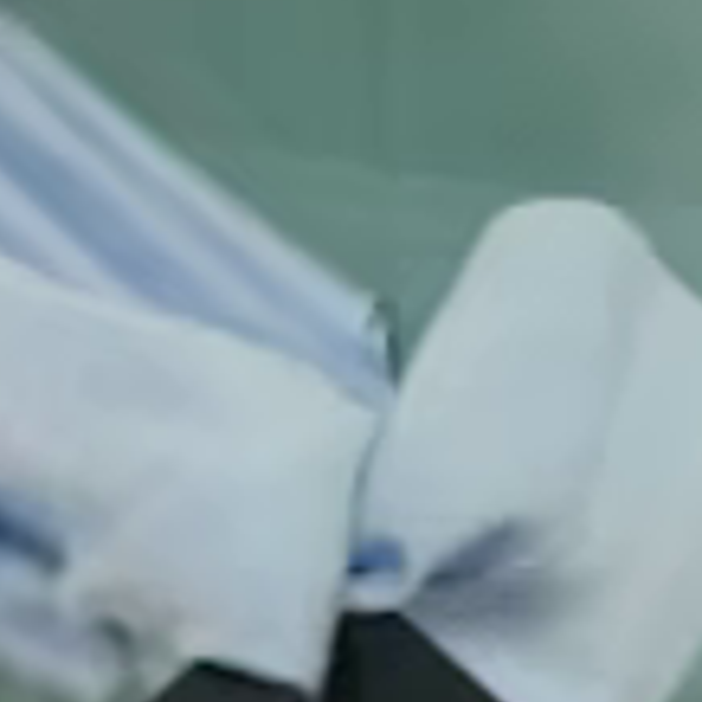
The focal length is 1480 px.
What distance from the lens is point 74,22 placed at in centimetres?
35.9

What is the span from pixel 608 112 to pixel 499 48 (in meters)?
0.028

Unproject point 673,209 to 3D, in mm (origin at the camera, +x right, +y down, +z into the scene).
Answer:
(65, -29, 299)

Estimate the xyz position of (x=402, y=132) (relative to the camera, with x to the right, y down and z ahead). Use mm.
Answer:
(11, -48, 324)

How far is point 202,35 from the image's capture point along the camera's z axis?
34.4 cm

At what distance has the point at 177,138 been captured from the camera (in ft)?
1.148

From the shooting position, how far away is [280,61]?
336 mm

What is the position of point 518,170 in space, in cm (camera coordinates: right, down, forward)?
(3.5, -3.8, 31.3)

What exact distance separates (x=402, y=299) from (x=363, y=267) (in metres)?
0.012

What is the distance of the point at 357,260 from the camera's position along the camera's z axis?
0.331 meters

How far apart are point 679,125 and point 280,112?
91 mm

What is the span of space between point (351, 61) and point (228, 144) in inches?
1.44

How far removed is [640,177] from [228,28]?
0.103 m

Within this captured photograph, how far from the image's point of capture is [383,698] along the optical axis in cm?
15.4

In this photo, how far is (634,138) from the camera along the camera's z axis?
0.990 feet

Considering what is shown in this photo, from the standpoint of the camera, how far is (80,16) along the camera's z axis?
0.358 metres

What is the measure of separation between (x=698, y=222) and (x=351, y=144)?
0.079 m

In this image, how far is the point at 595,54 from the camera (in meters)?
0.304
